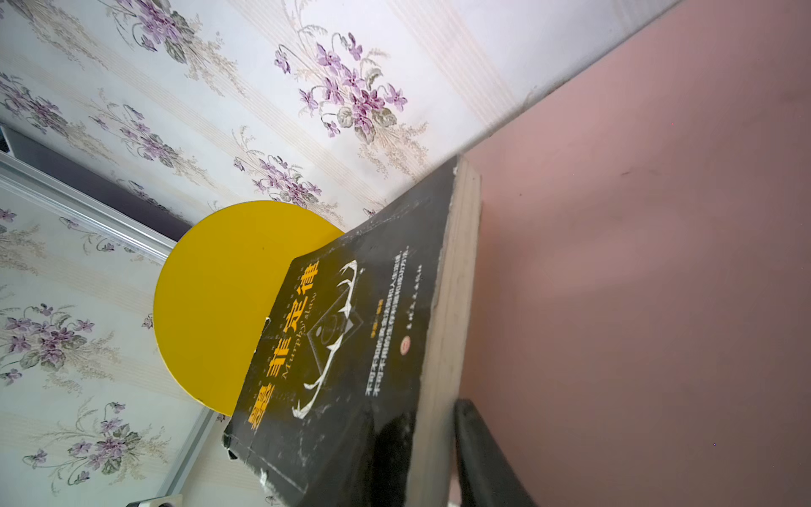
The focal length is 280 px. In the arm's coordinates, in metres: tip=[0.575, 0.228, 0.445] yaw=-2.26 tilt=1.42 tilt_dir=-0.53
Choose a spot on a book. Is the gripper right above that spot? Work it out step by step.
Book: at (356, 363)
Where the gripper would land: (407, 413)
Error right in the image ≈ -0.019 m
Error up in the image ≈ 0.020 m
Image right, in the arm's axes = (cos(yaw), sin(yaw)) = (cos(-2.26), sin(-2.26)) = (-0.636, -0.772)
Image up, in the arm's axes = (-sin(yaw), cos(yaw)) = (0.772, -0.636)
Move = error right × image right + error up × image up = -0.019 × (-0.636, -0.772) + 0.020 × (0.772, -0.636) = (0.028, 0.002) m
New position = tip + move = (0.575, 0.228) + (0.028, 0.002) = (0.603, 0.230) m
Distance to move = √(0.028² + 0.002²) = 0.028 m
Lined up (within 0.02 m)? 0.028 ≥ 0.02, so no
